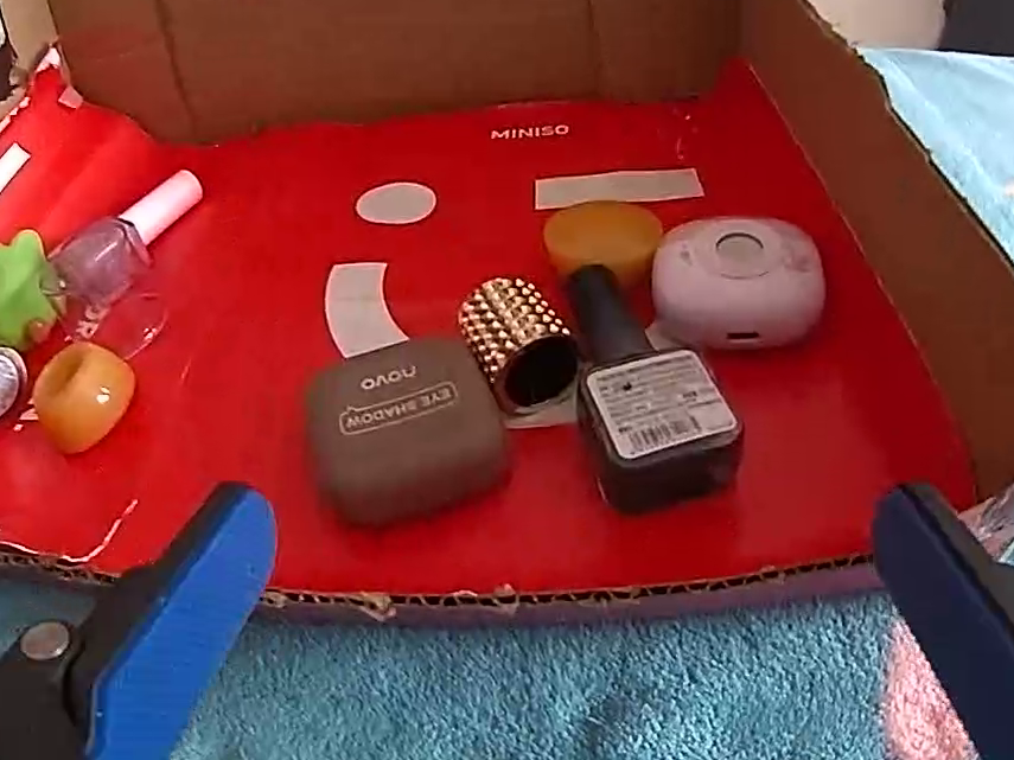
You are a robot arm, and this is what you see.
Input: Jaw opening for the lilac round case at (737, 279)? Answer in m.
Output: 0.050
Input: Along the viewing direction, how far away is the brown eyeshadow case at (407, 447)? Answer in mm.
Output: 163
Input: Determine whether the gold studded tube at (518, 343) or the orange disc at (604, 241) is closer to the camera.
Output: gold studded tube
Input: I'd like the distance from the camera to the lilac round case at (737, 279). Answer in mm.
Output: 198
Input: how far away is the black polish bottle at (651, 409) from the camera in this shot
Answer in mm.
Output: 166
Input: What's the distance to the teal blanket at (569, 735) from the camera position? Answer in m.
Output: 0.126
